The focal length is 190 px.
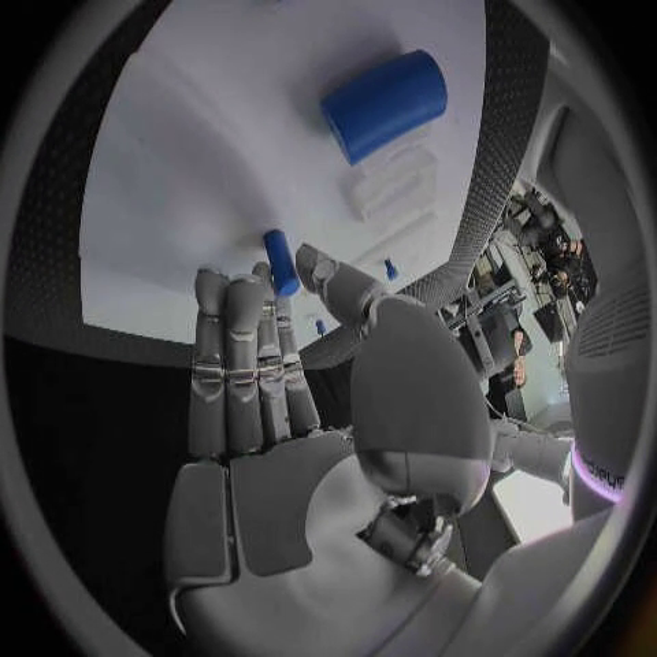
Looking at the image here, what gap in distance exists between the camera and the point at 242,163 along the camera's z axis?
8.4 centimetres

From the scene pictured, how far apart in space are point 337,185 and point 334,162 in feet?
0.06

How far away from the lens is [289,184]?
107mm

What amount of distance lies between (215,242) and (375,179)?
5.13 inches

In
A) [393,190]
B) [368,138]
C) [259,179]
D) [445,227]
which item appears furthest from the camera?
[445,227]

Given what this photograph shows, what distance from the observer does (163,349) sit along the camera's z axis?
0.691 feet

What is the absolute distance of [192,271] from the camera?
130 mm

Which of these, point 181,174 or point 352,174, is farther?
point 352,174

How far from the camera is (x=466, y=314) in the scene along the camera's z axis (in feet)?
3.34

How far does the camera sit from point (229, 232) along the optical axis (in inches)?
4.65

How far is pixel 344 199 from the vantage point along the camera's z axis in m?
0.13

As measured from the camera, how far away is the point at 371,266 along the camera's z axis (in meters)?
0.22

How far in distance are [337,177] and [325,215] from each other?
0.03 metres

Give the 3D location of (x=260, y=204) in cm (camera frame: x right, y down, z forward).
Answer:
(-4.3, -6.8, 11.1)

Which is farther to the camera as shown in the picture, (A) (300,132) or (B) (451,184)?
(B) (451,184)

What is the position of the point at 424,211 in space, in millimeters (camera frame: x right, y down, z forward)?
(110, -101, 166)

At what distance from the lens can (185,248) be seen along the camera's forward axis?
4.30 inches

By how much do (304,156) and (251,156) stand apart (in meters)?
0.03

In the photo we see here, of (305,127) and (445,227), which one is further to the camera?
(445,227)

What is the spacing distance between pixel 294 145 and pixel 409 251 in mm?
184

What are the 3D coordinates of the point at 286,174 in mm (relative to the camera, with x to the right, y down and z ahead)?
(-24, -78, 101)

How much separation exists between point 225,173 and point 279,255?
0.187 ft

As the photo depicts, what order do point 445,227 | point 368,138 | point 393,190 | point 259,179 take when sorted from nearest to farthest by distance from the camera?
point 368,138 < point 259,179 < point 393,190 < point 445,227
